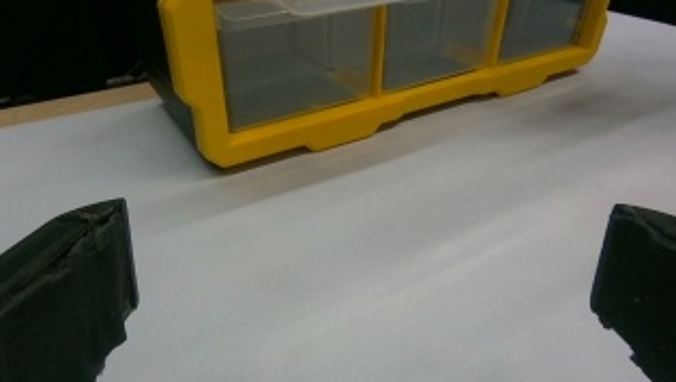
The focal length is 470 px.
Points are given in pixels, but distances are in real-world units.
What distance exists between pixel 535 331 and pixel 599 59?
0.413 m

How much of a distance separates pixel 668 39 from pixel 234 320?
2.017ft

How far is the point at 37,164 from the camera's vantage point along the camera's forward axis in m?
0.314

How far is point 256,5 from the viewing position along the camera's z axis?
0.853ft

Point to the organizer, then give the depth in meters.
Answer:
(380, 54), 0.337 meters

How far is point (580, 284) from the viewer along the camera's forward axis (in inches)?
9.10

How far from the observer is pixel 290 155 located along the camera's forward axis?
32.9 centimetres

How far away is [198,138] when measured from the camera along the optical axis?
28.6 cm

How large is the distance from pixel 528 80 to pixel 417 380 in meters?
0.335

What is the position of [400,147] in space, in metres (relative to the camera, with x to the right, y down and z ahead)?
(0.045, -0.032, 0.342)

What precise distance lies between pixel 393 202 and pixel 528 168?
10.5 cm

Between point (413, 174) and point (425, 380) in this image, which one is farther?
point (413, 174)

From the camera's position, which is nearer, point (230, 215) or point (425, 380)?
point (425, 380)

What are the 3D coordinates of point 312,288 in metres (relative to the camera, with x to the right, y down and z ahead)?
(-0.013, 0.048, 0.225)

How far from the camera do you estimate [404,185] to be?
0.990ft

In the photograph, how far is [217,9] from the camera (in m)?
0.249

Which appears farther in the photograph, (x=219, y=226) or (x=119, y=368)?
(x=219, y=226)

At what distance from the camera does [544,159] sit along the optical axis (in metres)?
0.333
